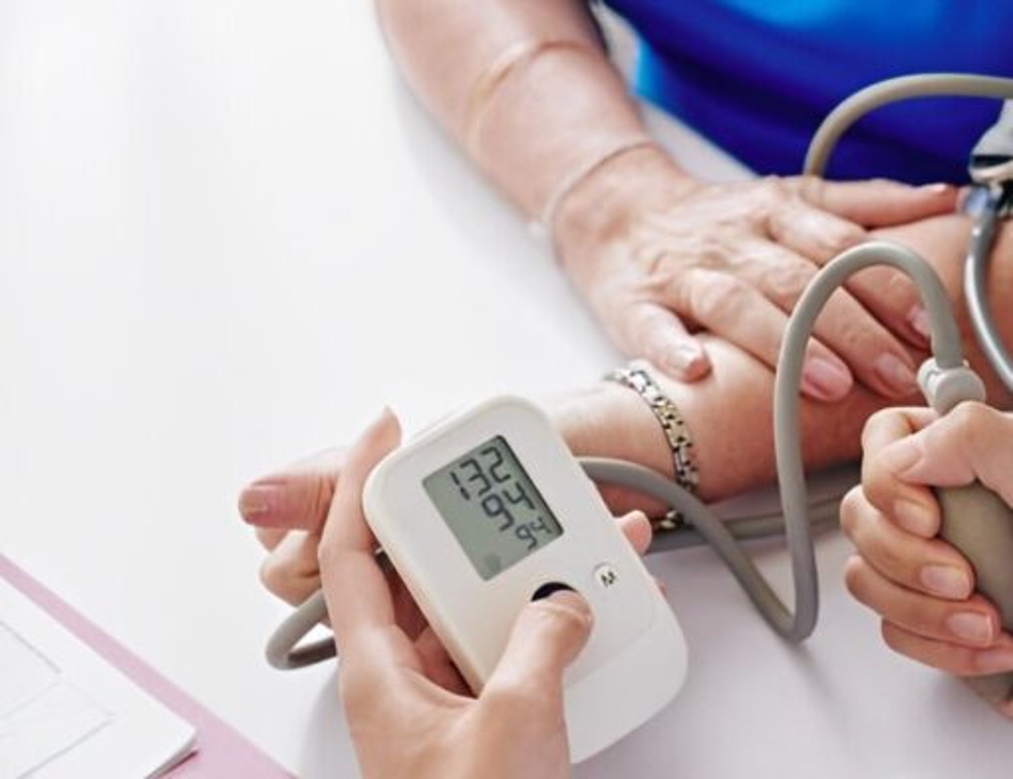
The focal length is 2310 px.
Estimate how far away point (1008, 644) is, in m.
0.751
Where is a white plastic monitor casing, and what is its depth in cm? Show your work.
Location: (575, 561)
Edge pixels: (412, 442), (658, 708)
Size in pixels = √((658 − 412)² + (708 − 442)²) = 362 px
Real size ≈ 11.7 cm
Depth = focal length × real size ÷ size in pixels = 2310 × 11.7 ÷ 362 = 74.7 cm
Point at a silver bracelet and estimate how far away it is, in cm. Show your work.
Location: (668, 428)
Edge pixels: (634, 362), (682, 523)
Size in pixels = √((682 − 634)² + (523 − 362)²) = 168 px
Real size ≈ 6.2 cm
Depth = focal length × real size ÷ size in pixels = 2310 × 6.2 ÷ 168 = 85.2 cm
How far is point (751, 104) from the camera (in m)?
0.984
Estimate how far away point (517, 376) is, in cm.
90.1
